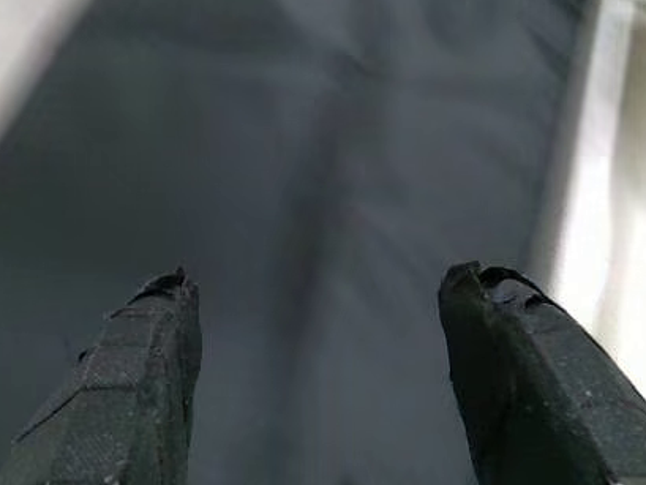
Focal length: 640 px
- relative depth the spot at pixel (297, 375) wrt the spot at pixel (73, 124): -2.4 inches
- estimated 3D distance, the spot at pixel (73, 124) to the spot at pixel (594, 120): 7.8 inches
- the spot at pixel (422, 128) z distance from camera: 9.7 inches
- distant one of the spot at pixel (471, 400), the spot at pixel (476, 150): The spot at pixel (476, 150)
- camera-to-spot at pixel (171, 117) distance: 9.9 inches
